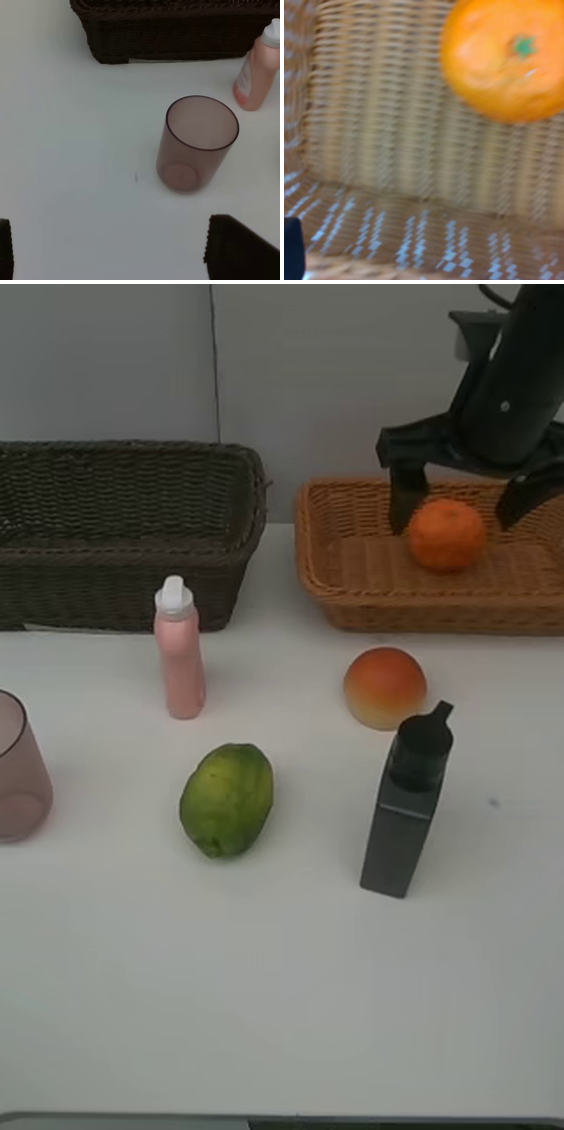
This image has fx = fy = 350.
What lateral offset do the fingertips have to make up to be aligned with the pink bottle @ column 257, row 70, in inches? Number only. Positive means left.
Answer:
-7.5
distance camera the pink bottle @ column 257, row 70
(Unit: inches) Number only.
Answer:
16.9
